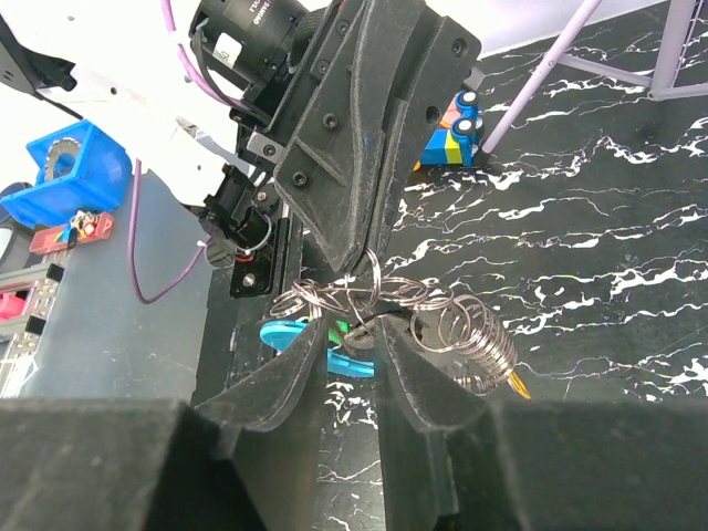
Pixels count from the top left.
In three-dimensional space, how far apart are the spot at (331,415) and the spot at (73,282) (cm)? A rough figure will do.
Straight line: 61 centimetres.
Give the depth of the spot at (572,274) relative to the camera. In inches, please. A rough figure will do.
About 19 inches from the camera.
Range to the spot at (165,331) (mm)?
Depth: 669 millimetres.
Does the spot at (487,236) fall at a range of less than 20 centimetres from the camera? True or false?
False.
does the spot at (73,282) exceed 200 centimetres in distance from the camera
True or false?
False.
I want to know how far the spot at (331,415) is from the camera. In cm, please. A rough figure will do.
The camera is 51 centimetres from the spot at (331,415).
